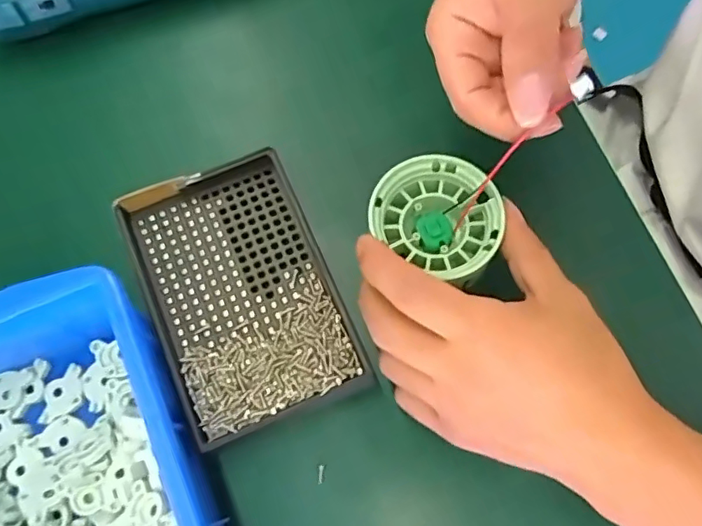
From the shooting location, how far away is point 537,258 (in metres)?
0.25

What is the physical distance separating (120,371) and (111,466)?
0.04m

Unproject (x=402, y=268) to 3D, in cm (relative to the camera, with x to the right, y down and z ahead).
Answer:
(2.3, 0.3, 23.7)

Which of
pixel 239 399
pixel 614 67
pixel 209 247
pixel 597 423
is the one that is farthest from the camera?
pixel 614 67

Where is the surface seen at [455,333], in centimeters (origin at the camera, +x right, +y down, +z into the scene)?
(4.4, 3.0, 22.3)

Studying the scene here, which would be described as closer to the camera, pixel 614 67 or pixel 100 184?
pixel 100 184

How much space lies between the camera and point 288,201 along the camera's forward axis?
0.31 metres

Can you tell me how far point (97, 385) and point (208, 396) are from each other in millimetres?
62

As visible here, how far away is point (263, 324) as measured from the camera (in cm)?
28.3

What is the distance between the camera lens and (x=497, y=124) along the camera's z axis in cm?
24.1

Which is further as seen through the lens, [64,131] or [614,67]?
[614,67]

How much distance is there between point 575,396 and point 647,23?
1.287 ft

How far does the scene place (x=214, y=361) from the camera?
0.27 meters

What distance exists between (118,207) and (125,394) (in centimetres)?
9.9

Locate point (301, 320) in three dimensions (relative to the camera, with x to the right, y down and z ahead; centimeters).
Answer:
(-2.4, 3.0, 27.8)

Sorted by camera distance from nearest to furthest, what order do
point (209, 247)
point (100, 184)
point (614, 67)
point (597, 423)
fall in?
1. point (597, 423)
2. point (209, 247)
3. point (100, 184)
4. point (614, 67)

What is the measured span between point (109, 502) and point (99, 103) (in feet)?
0.85

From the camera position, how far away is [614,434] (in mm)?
206

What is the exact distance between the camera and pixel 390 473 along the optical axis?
744 mm

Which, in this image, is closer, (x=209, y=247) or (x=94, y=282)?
(x=94, y=282)

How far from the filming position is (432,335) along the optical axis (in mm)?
229

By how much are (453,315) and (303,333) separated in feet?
0.27

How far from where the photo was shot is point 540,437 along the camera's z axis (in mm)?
217
